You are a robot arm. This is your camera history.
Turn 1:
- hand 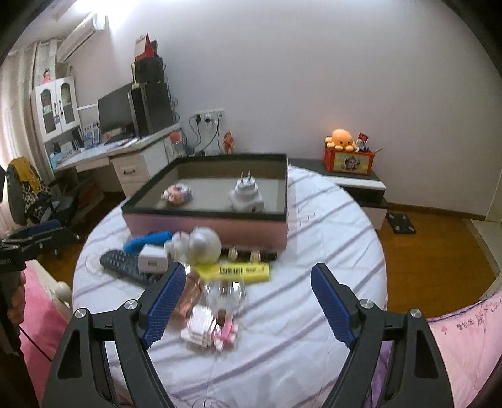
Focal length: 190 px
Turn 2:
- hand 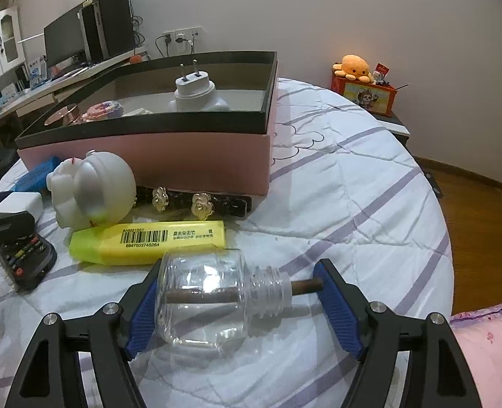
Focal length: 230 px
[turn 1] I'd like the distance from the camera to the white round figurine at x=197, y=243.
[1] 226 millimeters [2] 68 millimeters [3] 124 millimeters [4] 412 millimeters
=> 1
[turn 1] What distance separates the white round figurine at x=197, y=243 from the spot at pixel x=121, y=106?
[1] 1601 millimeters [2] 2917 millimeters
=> 1
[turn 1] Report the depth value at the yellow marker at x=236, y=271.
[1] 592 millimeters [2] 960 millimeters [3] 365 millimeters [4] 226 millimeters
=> 4
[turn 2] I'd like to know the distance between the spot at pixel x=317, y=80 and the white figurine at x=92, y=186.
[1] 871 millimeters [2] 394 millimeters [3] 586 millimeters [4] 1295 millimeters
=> 4
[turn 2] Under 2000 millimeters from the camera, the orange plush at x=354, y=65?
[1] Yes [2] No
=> 1
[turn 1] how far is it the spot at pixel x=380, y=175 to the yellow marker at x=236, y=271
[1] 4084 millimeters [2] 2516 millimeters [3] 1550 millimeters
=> 3
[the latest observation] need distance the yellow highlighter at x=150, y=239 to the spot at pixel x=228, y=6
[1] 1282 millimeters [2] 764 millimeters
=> 1
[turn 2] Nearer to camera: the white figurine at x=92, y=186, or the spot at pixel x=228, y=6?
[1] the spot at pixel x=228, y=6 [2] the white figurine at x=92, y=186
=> 2
